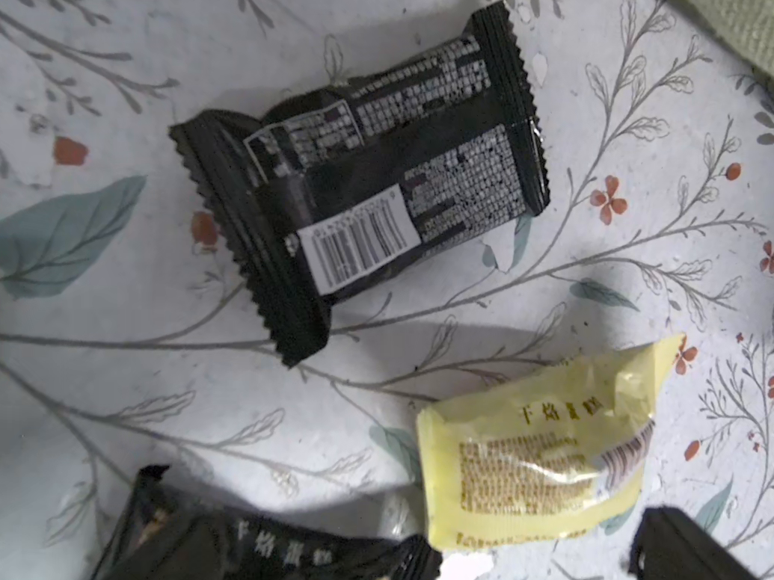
Input: The length of the yellow crinkly packet located at x=543, y=453 is what? Answer in m. Answer in JSON.
Output: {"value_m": 0.062}
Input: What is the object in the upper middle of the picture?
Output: A black sealed packet with a barcode.
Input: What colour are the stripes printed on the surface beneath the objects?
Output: The surface has no stripes; it is printed with a pattern of leaves, stems and small flowers.
Input: Would you say the floral mat located at x=69, y=41 or the yellow crinkly packet located at x=543, y=453 is farther from the camera? Answer in JSON.
Output: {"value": "yellow crinkly packet"}
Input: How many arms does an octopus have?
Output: Eight arms.
Input: Estimate the true distance between the floral mat located at x=69, y=41 and the yellow crinkly packet located at x=543, y=453. Answer in m. Answer in JSON.
Output: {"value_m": 0.134}
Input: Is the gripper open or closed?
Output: It is open.
